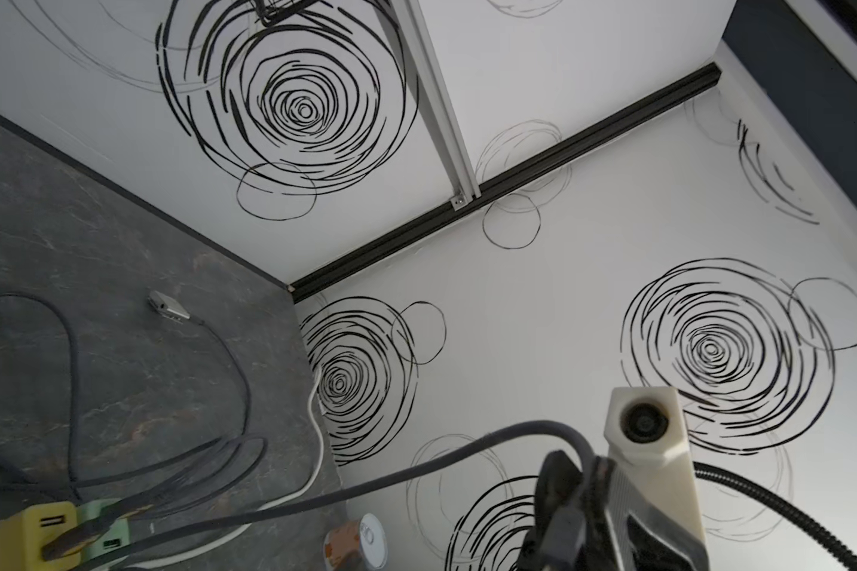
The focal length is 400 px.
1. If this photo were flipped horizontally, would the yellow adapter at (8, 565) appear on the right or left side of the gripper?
right
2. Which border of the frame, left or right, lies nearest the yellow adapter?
left
